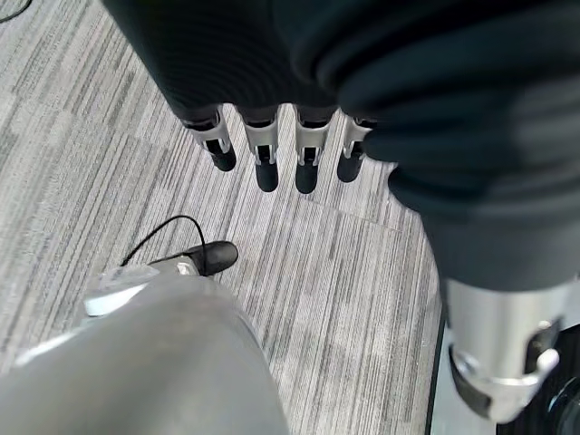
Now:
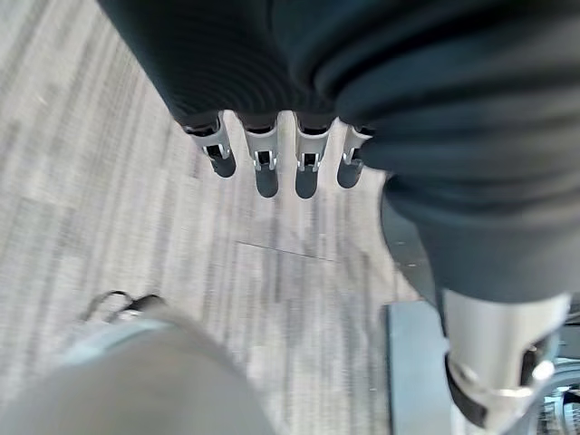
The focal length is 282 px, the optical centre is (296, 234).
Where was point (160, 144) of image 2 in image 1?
hidden
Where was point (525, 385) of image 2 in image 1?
on the gripper
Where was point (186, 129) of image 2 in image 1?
on the gripper
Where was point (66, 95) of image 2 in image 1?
hidden
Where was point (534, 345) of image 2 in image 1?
on the gripper
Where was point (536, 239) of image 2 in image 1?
on the gripper
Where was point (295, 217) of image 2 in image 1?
[360, 179]
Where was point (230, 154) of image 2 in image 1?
on the gripper
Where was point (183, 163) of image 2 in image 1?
hidden
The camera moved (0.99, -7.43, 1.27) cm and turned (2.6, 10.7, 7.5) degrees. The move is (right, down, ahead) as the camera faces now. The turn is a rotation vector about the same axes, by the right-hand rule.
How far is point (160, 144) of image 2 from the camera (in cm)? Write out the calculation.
Same point in image 1: hidden, so can't triangulate
Depth ≈ 59.3 cm
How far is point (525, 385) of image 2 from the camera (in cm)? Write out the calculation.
Same point in image 1: it moves with the camera, so can't triangulate
Depth ≈ 9.2 cm
